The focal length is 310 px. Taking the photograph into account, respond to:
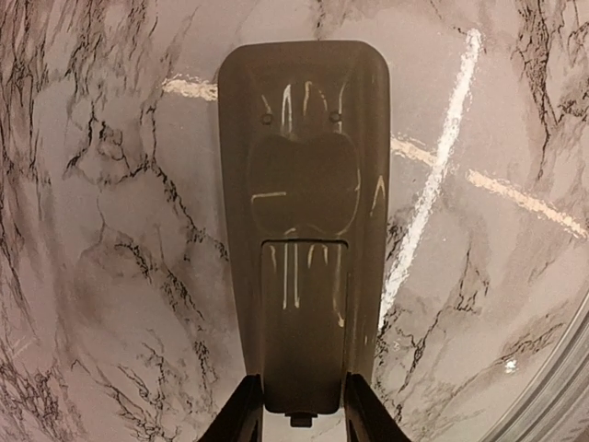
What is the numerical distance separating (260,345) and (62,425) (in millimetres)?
256

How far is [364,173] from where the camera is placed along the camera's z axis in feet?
0.26

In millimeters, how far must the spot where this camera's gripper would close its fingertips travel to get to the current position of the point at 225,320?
45

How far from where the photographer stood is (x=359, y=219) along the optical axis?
82 mm

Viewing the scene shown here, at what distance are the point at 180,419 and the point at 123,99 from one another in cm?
16.7

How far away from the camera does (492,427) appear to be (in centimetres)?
13.9

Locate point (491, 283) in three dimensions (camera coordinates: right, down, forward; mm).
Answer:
(78, 23, 109)

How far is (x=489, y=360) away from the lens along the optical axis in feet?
0.40

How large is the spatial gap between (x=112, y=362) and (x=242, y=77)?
156mm

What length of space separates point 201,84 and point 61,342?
166 mm

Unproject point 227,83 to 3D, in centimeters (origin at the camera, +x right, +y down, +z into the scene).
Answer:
(-2.0, -3.9, 7.7)

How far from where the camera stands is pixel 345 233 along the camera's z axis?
8.3 cm

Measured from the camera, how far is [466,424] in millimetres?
138

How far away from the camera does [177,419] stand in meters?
0.15

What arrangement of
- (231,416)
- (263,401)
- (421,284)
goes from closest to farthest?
(231,416) < (263,401) < (421,284)

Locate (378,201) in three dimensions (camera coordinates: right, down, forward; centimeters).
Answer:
(2.2, -0.7, 8.4)

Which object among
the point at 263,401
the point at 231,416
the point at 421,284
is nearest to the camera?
the point at 231,416

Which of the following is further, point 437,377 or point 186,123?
point 437,377

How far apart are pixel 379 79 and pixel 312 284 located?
0.191 feet

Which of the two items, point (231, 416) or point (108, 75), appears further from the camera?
point (108, 75)

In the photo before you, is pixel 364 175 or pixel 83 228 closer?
pixel 364 175

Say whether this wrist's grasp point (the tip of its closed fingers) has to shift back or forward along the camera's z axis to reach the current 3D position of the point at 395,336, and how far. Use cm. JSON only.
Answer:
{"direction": "forward", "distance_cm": 2.6}

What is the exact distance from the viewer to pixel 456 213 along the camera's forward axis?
0.333 feet

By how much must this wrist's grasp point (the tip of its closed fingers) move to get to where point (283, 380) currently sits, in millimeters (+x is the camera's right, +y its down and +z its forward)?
(-6, -7, -7)

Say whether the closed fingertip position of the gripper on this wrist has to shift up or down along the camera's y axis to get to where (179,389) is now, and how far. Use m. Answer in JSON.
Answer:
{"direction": "down", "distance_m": 0.031}

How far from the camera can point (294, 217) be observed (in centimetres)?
8.1

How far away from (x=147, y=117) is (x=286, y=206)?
64 millimetres
